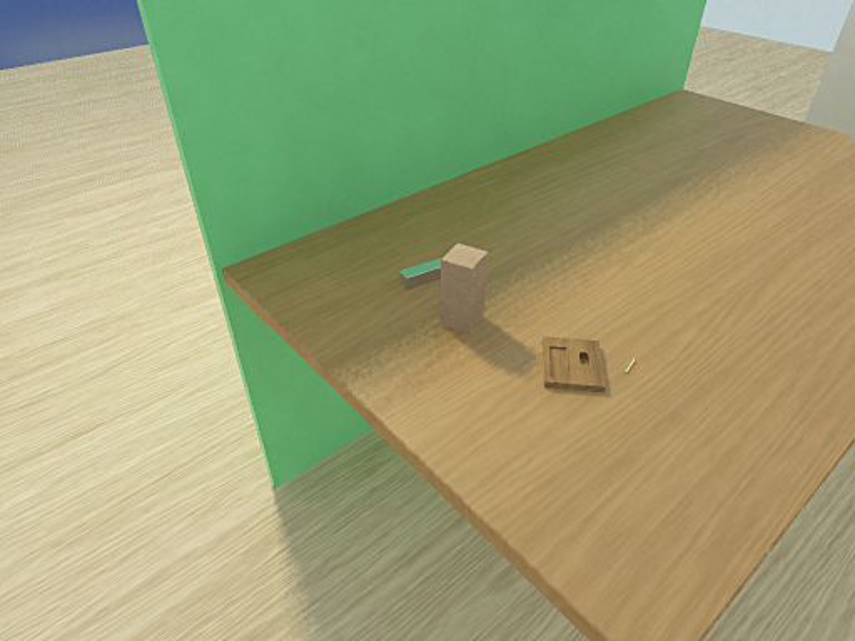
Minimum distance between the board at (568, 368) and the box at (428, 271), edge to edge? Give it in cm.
Approximately 20.6 centimetres.
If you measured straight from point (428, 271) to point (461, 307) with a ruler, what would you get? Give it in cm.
Approximately 13.1 centimetres.
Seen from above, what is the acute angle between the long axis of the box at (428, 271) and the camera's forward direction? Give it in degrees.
Approximately 60°.
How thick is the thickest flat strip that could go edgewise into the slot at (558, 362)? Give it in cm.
Approximately 2.4 centimetres.
